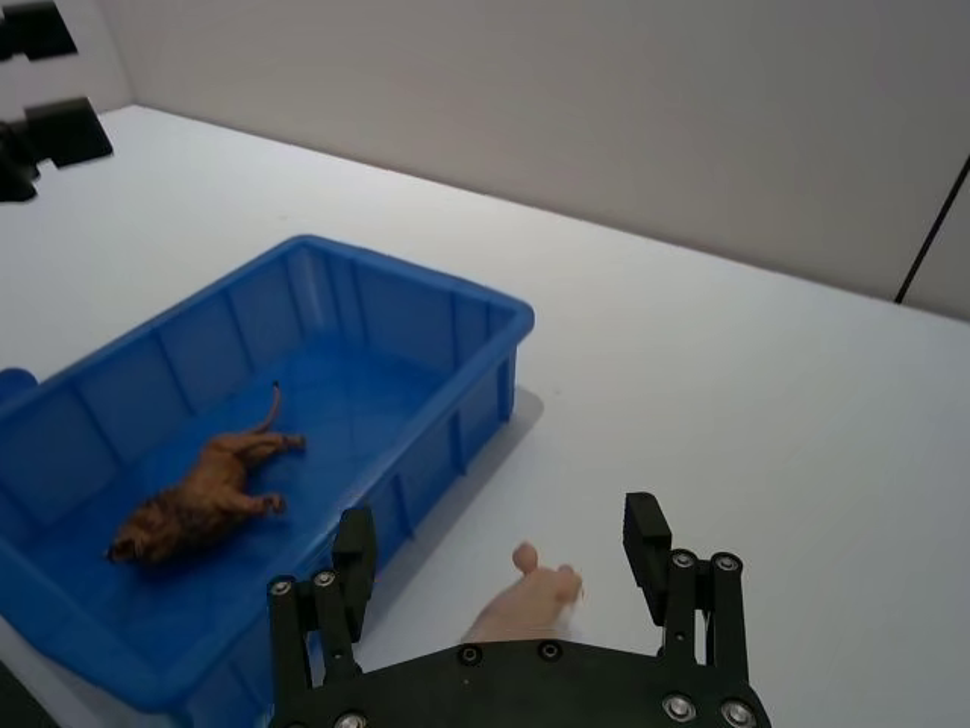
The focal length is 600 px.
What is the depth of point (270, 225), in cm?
55.8
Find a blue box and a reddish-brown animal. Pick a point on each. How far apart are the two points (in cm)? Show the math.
Blue box: pixel (388, 355), depth ≈ 40.3 cm
Reddish-brown animal: pixel (193, 514), depth ≈ 26.9 cm
Offset in the image plane ≈ 10.1 cm
Depth offset = 40.3 − 26.9 = 13.4 cm
Distance = √(offset in the image plane² + depth offset²) = √(10.1² + 13.4²) = 16.8 cm
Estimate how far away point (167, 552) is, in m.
0.264
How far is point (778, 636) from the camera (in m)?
0.259
